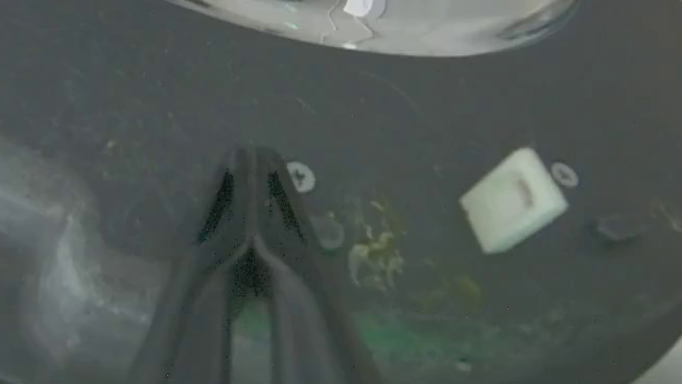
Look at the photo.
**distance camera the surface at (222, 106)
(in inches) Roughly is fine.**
approx. 5 in

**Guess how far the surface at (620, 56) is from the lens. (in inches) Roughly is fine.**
approx. 8 in

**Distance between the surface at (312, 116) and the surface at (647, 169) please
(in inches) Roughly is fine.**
approx. 4 in

